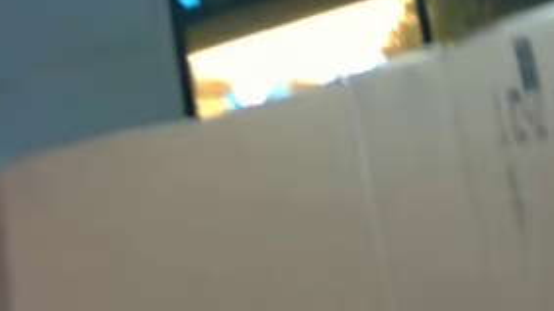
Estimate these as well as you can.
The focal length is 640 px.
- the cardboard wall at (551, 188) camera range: 0.72 meters
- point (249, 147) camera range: 0.96 meters
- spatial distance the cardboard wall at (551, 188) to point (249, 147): 0.44 meters
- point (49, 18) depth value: 3.62 meters
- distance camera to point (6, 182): 1.25 meters
